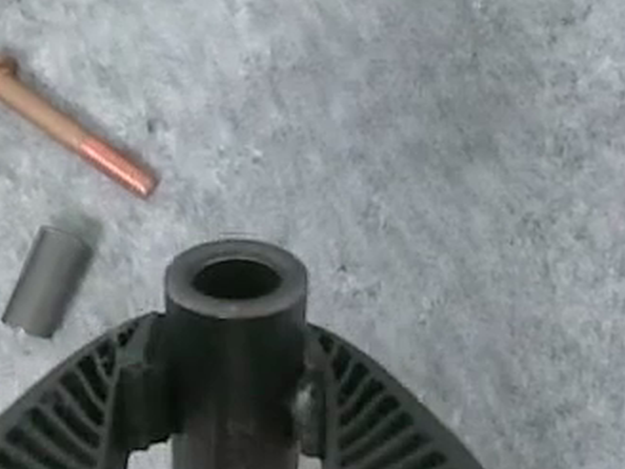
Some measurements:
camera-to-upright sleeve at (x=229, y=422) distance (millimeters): 124
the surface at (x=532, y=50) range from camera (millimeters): 293
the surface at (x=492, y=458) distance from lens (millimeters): 276
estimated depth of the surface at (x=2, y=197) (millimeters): 296
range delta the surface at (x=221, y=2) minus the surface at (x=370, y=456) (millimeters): 197
